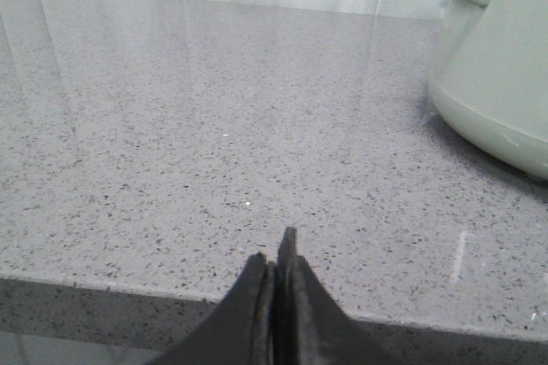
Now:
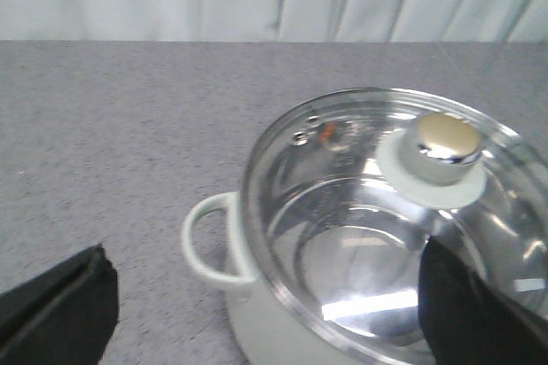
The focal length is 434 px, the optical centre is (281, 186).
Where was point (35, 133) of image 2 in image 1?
[232, 35]
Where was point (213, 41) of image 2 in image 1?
[386, 15]
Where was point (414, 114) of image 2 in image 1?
out of view
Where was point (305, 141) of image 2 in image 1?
out of view
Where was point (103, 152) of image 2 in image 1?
[287, 48]
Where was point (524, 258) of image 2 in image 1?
out of view
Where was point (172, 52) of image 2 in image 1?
[348, 19]
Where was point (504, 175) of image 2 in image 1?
out of view
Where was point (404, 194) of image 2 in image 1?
out of view
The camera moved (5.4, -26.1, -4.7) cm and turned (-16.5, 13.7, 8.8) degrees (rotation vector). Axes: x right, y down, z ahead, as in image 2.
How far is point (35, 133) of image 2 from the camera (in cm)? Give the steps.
Match in image 1: (232, 35)
Lens distortion: small
Corrected for the turn = (232, 35) rotated by (16.5, -13.7, -8.8) degrees = (63, -122)
Shift in y = -122 − 133 = -255 px
Pixels from centre = -122 − 186 = -308 px
Depth = (focal length × move down − pixels from centre × move ahead) / shift = (434 × (-26.1) − (-308) × (-4.7)) / (-255) = (-11327.4 − 1447.6) / (-255) = -12775 / (-255) = 50.1 cm
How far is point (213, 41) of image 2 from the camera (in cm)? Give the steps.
Match in image 1: (386, 15)
Lens distortion: small
Corrected for the turn = (386, 15) rotated by (16.5, -13.7, -8.8) degrees = (247, -155)
Shift in y = -155 − 41 = -196 px
Pixels from centre = -155 − 186 = -341 px
Depth = (focal length × move down − pixels from centre × move ahead) / shift = (434 × (-26.1) − (-341) × (-4.7)) / (-196) = (-11327.4 − 1602.7) / (-196) = -12930.1 / (-196) = 66.0 cm
